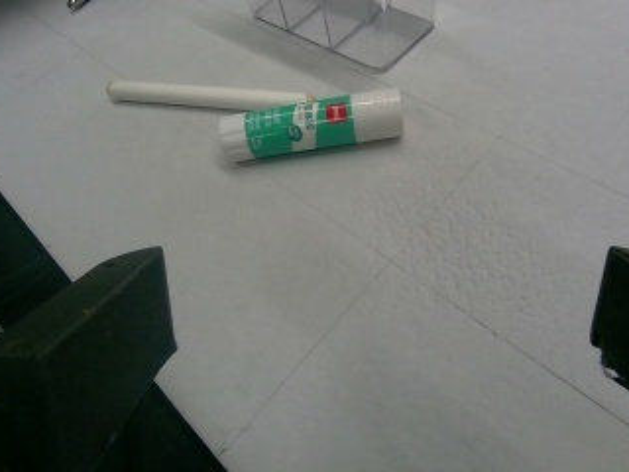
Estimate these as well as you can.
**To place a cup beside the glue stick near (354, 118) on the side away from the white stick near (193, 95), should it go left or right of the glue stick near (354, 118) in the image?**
right

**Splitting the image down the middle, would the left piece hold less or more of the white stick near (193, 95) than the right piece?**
more

